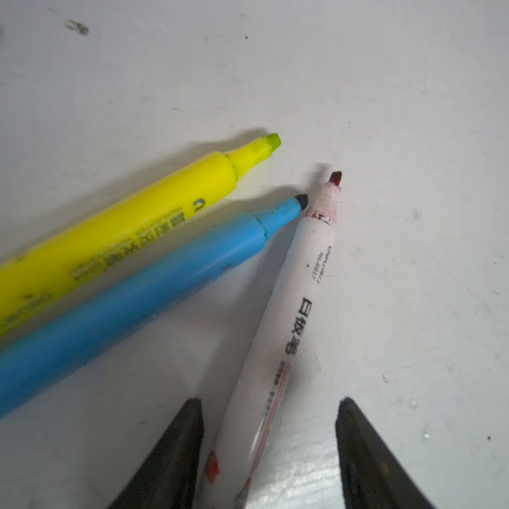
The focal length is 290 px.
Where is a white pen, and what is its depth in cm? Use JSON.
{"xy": [231, 463], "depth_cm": 8.4}
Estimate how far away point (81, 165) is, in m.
0.095
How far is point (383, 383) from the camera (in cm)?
12.3
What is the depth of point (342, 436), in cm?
9.0
